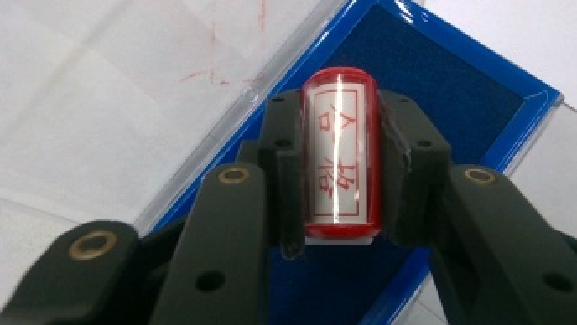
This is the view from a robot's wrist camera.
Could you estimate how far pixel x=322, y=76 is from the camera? 4.2 inches
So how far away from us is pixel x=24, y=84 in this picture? 6.8 inches
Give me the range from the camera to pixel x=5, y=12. 7.3 inches
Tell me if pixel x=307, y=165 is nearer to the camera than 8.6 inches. yes
